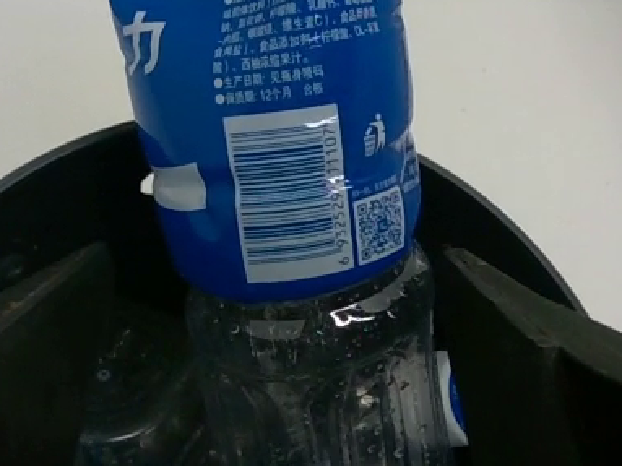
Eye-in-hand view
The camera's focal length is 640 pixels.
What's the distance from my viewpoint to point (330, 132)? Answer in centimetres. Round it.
12 centimetres
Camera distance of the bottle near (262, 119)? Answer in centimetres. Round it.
11 centimetres
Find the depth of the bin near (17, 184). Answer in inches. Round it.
6 inches
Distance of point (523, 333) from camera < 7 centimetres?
no
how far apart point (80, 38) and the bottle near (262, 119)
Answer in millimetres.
402 millimetres
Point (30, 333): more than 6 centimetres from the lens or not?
yes
